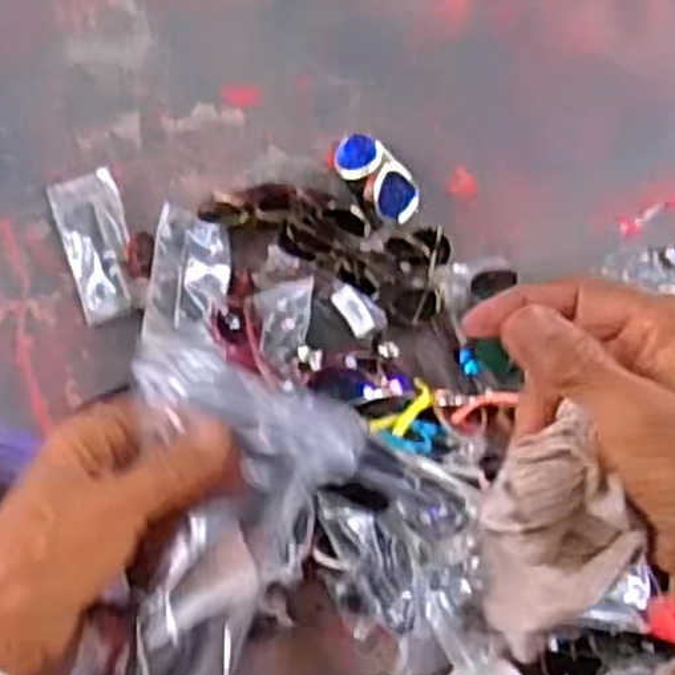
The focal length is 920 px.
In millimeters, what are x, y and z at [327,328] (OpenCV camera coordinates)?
(-13, -7, 956)

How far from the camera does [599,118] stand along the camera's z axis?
121.1cm

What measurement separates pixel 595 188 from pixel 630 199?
0.137 feet

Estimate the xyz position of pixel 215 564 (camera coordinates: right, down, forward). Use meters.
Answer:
(-0.046, 0.084, 0.333)

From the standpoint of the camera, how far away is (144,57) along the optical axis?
1.178m

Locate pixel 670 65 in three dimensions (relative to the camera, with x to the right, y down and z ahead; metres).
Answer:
(0.431, -0.353, 1.297)

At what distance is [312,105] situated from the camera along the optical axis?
3.792 ft

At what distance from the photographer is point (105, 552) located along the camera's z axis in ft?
1.045

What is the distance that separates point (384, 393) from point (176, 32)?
603mm

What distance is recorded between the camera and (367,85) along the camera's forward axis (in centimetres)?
118.6

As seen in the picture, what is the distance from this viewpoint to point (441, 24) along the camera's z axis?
50.22 inches

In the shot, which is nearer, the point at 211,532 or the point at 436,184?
the point at 211,532

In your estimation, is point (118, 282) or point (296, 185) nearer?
point (118, 282)

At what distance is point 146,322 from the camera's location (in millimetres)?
928

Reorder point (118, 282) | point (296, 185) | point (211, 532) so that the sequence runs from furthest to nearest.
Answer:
point (296, 185), point (118, 282), point (211, 532)

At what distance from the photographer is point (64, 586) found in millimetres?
313

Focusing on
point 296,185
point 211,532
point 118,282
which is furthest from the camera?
point 296,185

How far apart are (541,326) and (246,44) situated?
993mm

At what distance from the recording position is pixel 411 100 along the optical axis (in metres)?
1.193

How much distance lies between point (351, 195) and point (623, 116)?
1.251 feet

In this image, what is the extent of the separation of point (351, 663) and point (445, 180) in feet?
1.910

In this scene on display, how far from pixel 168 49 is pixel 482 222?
462mm
